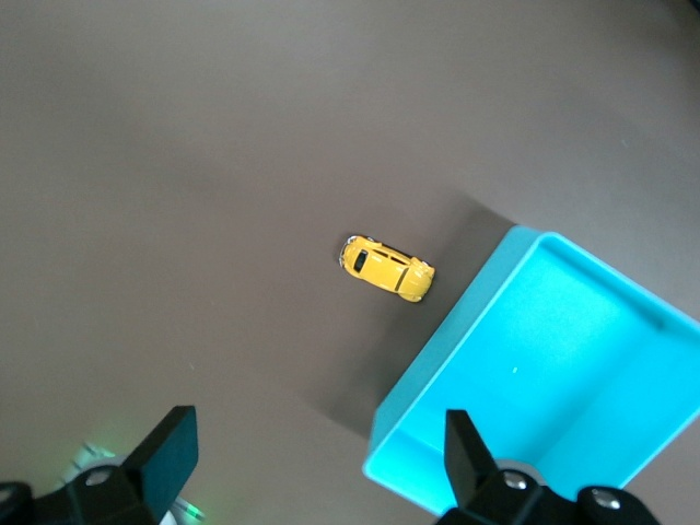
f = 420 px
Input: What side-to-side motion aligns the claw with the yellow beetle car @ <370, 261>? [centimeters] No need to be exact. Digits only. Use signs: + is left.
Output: -3
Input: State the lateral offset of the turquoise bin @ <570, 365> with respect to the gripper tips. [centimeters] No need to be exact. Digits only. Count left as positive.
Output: -28
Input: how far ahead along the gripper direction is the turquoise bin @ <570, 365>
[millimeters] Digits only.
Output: 336
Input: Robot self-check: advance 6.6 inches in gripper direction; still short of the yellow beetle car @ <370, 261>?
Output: yes
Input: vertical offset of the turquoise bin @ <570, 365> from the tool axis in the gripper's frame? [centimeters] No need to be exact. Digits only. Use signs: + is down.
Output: 10
